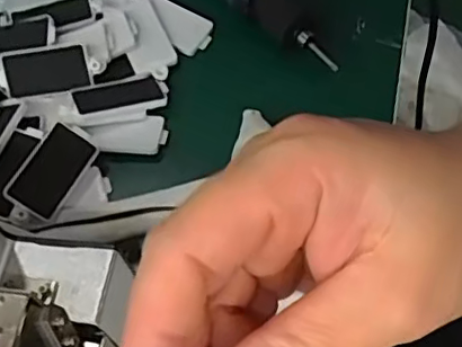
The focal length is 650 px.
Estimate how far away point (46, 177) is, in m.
0.406
